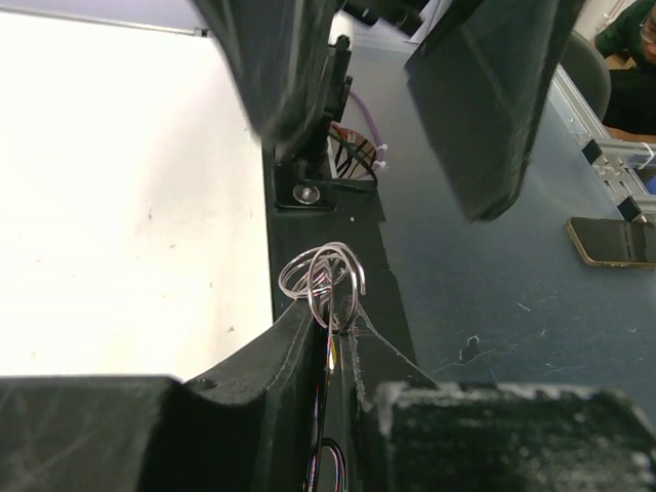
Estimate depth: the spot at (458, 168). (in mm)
Somewhere near 127 mm.
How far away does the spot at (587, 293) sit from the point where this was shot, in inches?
20.4 in or so.
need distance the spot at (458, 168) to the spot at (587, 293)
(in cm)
That's roughly 48.4 cm.
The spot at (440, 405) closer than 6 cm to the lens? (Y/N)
Y
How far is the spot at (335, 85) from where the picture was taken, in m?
0.437 m or so.
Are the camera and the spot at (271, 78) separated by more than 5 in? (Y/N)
N
